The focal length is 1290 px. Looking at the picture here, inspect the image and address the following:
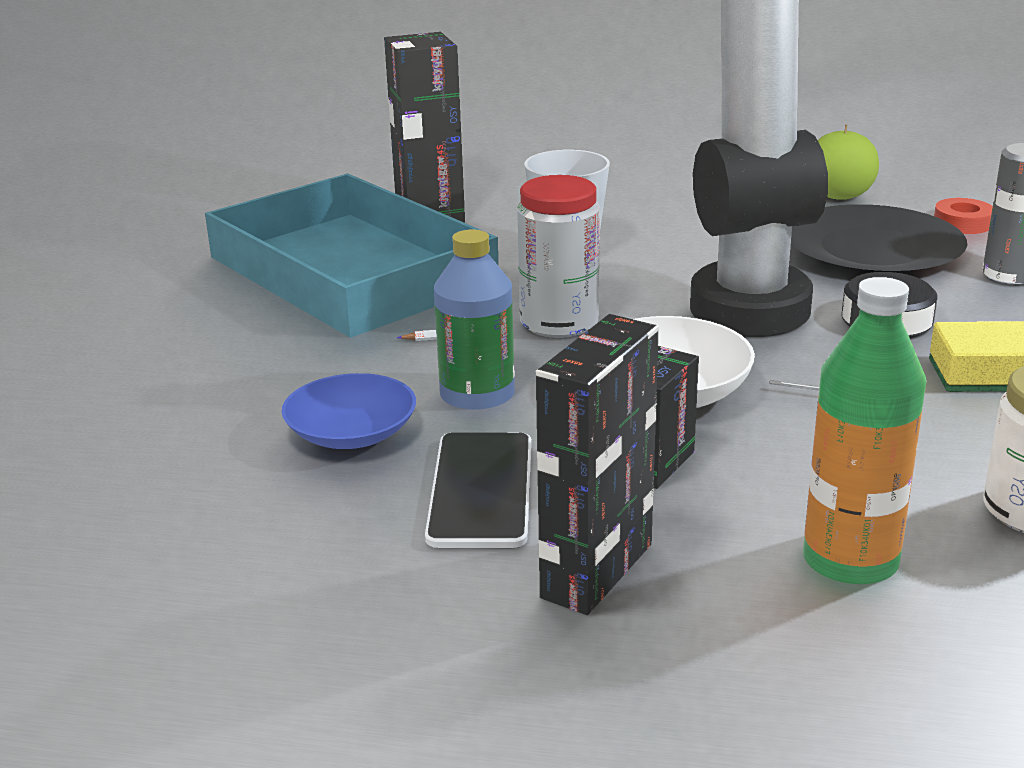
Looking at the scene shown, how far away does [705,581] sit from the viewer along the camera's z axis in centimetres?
88.2

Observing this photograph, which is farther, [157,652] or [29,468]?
[29,468]

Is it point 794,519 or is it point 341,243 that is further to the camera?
point 341,243

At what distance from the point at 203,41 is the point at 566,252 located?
1.370 meters

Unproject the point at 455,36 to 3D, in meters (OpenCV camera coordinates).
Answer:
(-0.100, -0.616, 2.286)

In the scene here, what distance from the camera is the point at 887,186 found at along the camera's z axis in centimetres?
155.8

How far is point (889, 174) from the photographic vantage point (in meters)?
1.596

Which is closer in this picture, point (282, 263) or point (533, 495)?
point (533, 495)

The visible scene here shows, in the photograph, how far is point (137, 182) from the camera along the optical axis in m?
1.638

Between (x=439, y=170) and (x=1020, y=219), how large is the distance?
609 millimetres

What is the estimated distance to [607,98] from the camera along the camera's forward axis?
6.298ft

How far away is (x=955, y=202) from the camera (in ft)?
4.764

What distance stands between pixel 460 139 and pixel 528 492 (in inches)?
22.82

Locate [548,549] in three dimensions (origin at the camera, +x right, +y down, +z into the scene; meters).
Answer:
(0.024, 0.108, 0.845)

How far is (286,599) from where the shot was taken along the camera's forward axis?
34.47 inches

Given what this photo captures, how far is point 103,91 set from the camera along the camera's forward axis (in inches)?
79.61

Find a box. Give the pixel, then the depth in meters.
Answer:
(596, 460), 0.804 meters

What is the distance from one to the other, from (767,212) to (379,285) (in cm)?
36.8
